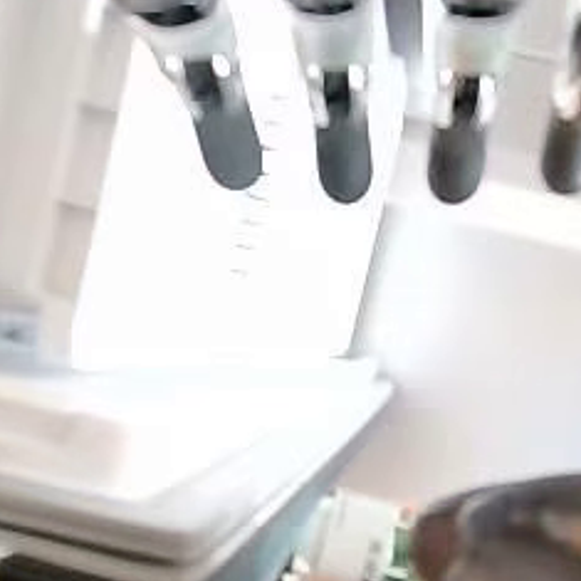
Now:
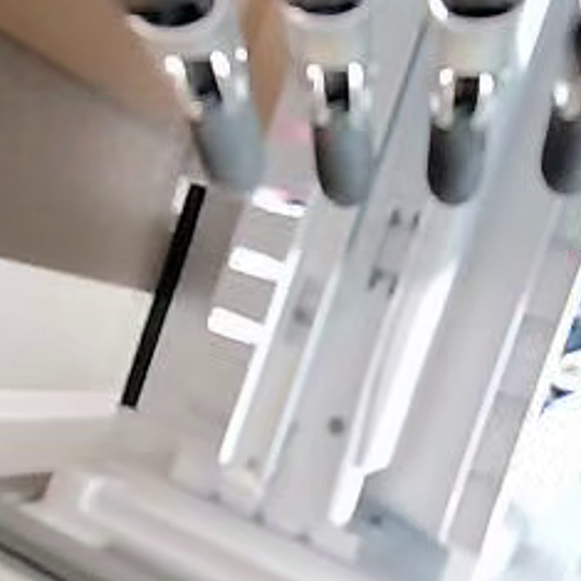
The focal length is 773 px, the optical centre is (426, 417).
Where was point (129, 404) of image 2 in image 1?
out of view
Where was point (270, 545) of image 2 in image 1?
out of view
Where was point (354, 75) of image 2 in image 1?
on the gripper
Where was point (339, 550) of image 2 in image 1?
out of view
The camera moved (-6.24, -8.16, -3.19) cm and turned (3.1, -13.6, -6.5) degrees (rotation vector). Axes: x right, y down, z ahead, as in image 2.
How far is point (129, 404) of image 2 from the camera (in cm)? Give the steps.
Same point in image 1: out of view, so can't triangulate
Estimated depth ≈ 98.4 cm
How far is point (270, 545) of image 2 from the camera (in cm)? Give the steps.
Same point in image 1: out of view, so can't triangulate
Estimated depth ≈ 31.1 cm
